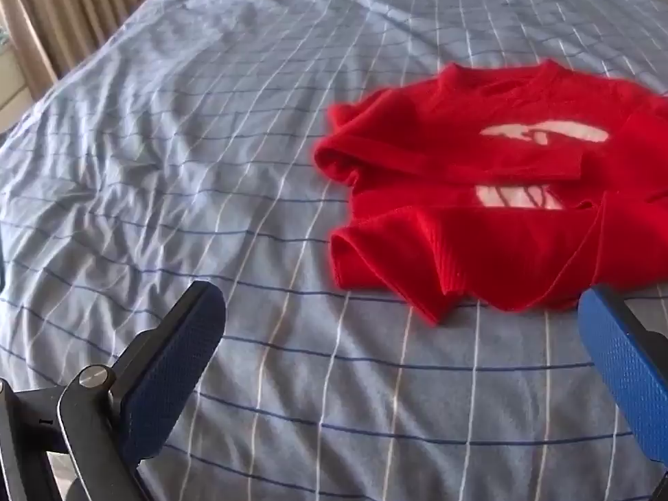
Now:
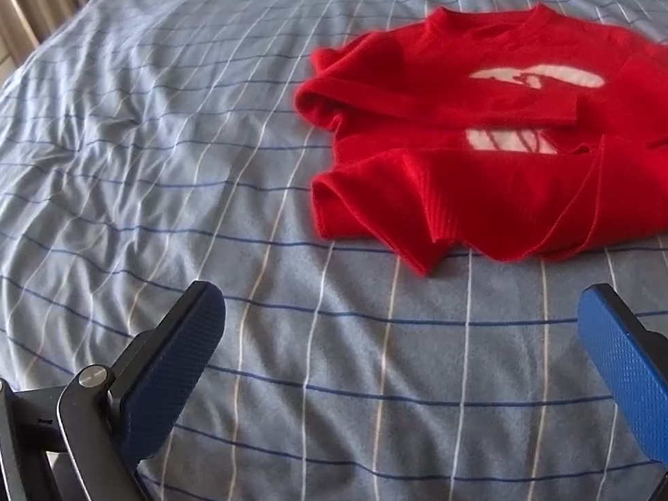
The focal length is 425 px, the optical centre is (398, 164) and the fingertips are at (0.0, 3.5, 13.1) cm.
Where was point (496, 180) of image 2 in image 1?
[503, 235]
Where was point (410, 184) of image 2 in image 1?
[423, 239]
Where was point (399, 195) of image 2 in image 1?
[412, 249]
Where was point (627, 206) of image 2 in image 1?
[627, 257]
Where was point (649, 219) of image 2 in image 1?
[648, 269]
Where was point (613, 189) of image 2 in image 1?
[614, 242]
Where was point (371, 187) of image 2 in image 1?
[385, 241]
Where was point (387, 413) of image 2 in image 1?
[397, 450]
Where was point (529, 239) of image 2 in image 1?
[534, 291]
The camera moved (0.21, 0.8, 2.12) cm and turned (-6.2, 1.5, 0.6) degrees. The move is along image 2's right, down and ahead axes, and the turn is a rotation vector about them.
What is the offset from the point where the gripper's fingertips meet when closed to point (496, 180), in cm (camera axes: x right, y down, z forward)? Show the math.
Match in image 1: (503, 235)
Lens distortion: small
Corrected for the turn = (503, 235) rotated by (6.2, -1.5, -0.6) degrees = (491, 187)
Disparity in y = 187 - 180 = 7 px, too small to triangulate
Depth by eye ≈ 30.0 cm
Right of the camera = (x - centre x) · depth / focal length = (496 - 398) · 30.0 / 425 = 6.9 cm
Down from the camera = (y - centre y) · depth / focal length = (180 - 164) · 30.0 / 425 = 1.1 cm
From the fingertips = (right, down, depth) - fingertips = (6.9, 1.1, 30.0) - (0.0, 3.5, 13.1) = (6.9, -2.4, 16.9) cm
If I closed now, would that point be between the fingertips? no
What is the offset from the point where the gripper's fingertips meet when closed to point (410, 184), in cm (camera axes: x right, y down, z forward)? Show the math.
Match in image 1: (423, 239)
Lens distortion: small
Corrected for the turn = (423, 239) rotated by (6.2, -1.5, -0.6) degrees = (412, 192)
Disparity in y = 192 - 184 = 8 px, too small to triangulate
Depth by eye ≈ 29.5 cm
Right of the camera = (x - centre x) · depth / focal length = (410 - 398) · 29.5 / 425 = 0.8 cm
Down from the camera = (y - centre y) · depth / focal length = (184 - 164) · 29.5 / 425 = 1.4 cm
From the fingertips = (right, down, depth) - fingertips = (0.8, 1.4, 29.5) - (0.0, 3.5, 13.1) = (0.8, -2.1, 16.4) cm
If I closed now, would that point be between the fingertips? no
